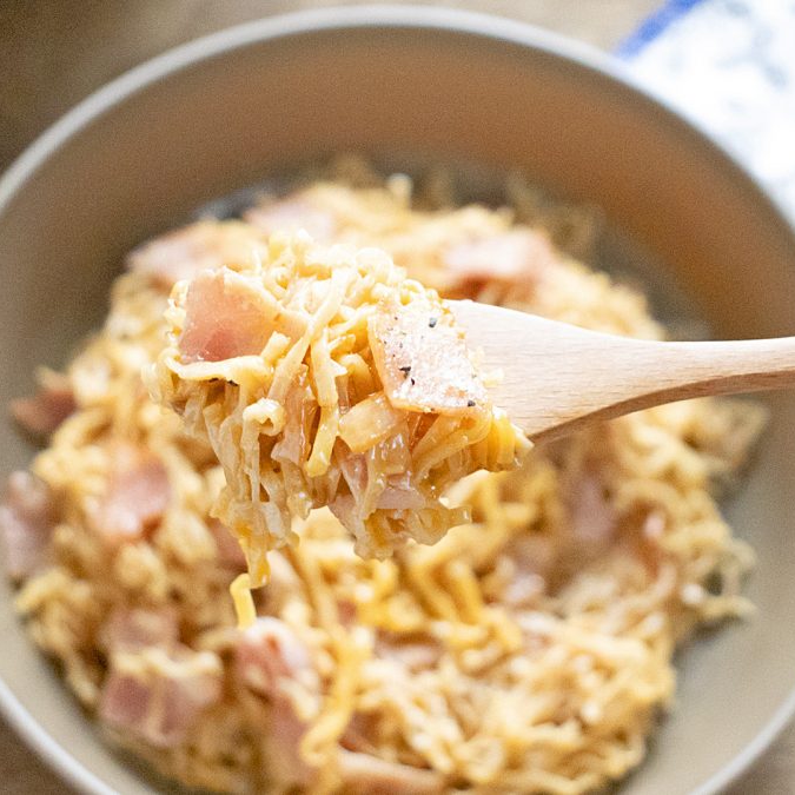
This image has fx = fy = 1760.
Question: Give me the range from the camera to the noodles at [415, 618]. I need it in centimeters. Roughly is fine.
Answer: 33 cm

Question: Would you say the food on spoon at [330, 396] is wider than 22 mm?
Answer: yes

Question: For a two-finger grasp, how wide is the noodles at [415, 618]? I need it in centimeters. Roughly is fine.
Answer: 14 cm

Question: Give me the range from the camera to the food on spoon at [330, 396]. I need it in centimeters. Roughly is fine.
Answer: 26 cm

